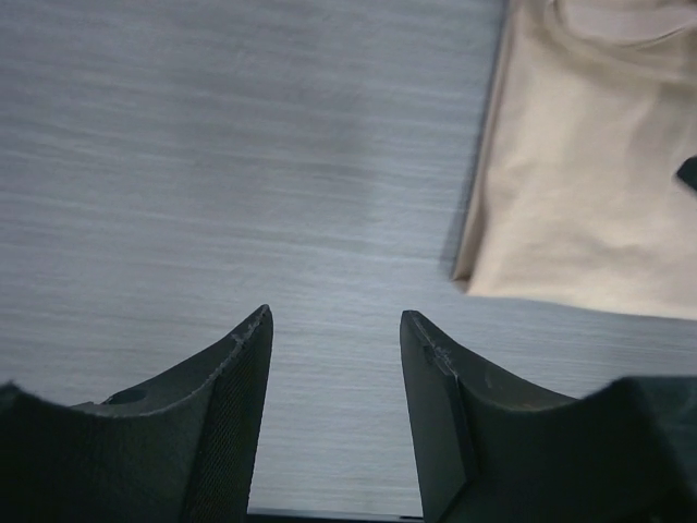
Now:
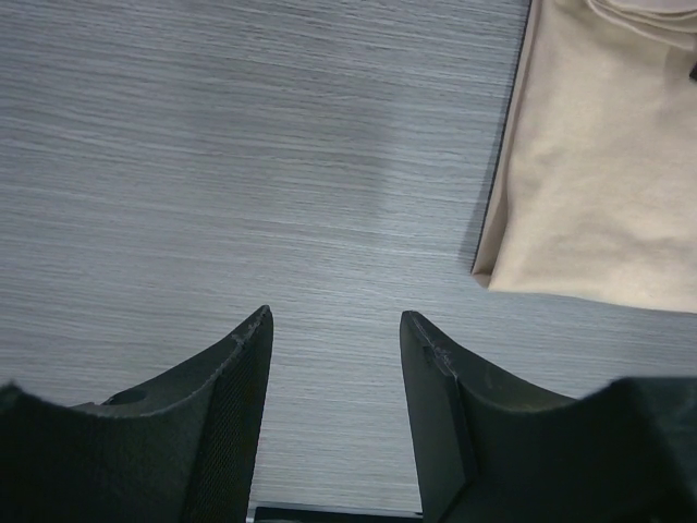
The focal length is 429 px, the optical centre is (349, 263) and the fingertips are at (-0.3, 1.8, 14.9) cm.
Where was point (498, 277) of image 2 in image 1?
[477, 282]
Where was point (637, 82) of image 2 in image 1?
[602, 102]
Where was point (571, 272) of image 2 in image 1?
[544, 278]
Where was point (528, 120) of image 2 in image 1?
[502, 135]
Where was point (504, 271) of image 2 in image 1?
[482, 277]
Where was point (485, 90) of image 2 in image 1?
[462, 107]
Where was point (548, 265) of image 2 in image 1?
[523, 271]
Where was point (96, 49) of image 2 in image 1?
[90, 63]
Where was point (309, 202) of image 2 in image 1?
[296, 211]
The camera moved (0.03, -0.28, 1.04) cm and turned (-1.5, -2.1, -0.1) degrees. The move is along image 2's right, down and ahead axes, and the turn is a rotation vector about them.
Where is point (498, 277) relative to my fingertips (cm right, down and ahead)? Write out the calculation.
Same point in image 1: (477, 282)
Lens distortion: small
With the camera's turn undone = (477, 282) rotated by (1.5, 2.1, 0.1) degrees = (494, 271)
Shift in y = 271 − 277 = -6 px, too small to triangulate
Depth ≈ 24.9 cm
Right of the camera = (x − centre x) × depth ÷ focal length = (498 − 349) × 24.9 ÷ 429 = 8.6 cm
Down from the camera = (y − centre y) × depth ÷ focal length = (277 − 263) × 24.9 ÷ 429 = 0.8 cm
From the fingertips = (right, down, depth) − fingertips = (8.6, 0.8, 24.9) − (-0.3, 1.8, 14.9) = (8.9, -1.0, 10.0) cm
Between the fingers? no
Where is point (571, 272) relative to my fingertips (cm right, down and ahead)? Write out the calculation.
Same point in image 1: (544, 278)
Lens distortion: small
With the camera's turn undone = (544, 278) rotated by (1.5, 2.1, 0.1) degrees = (563, 267)
Shift in x = 563 − 571 = -8 px, too small to triangulate
Depth ≈ 25.4 cm
Right of the camera ≈ 13.3 cm
Down from the camera ≈ 0.5 cm
From the fingertips = (right, down, depth) − fingertips = (13.3, 0.5, 25.4) − (-0.3, 1.8, 14.9) = (13.6, -1.3, 10.5) cm
Between the fingers? no
